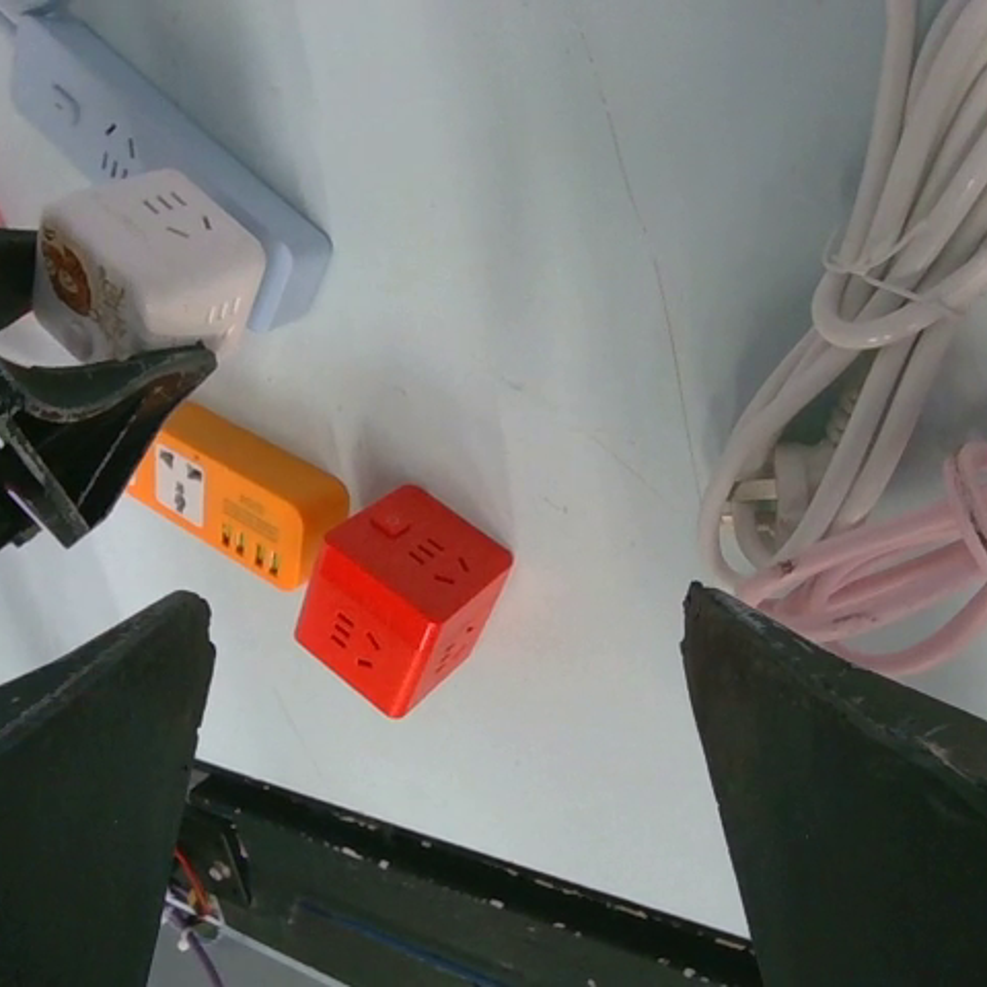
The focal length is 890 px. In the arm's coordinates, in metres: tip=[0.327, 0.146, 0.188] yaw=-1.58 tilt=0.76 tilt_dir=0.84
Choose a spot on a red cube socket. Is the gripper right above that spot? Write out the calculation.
Red cube socket: at (408, 580)
Spot straight below the gripper: (767, 373)
Offset right in the picture ≈ -0.108 m
Offset up in the picture ≈ -0.088 m
Picture right, in the arm's axes = (cos(yaw), sin(yaw)) = (cos(-1.58), sin(-1.58)) = (-0.009, -1.000)
Picture up, in the arm's axes = (-sin(yaw), cos(yaw)) = (1.000, -0.009)
Move = offset right × picture right + offset up × picture up = -0.108 × (-0.009, -1.000) + (-0.088) × (1.000, -0.009) = (-0.087, 0.109) m
Goal = tip + move = (0.327, 0.146) + (-0.087, 0.109) = (0.240, 0.255) m
Distance to move = √((-0.087)² + 0.109²) = 0.139 m
Lined up (within 0.02 m)? 0.139 ≥ 0.02, so no
